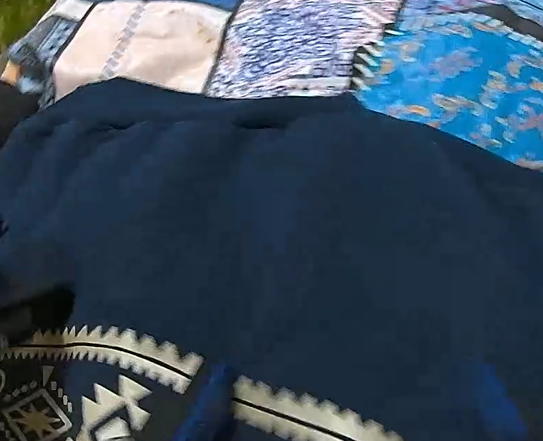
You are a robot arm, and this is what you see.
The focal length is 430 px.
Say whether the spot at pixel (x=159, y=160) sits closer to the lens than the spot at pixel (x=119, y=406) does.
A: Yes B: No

B: No

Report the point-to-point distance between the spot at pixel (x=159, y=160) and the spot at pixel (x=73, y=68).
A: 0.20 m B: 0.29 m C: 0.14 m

B: 0.29 m

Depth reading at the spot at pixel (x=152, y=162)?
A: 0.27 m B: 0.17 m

B: 0.17 m

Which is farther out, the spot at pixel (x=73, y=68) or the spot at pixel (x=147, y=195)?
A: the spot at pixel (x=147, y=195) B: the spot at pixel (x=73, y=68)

B: the spot at pixel (x=73, y=68)

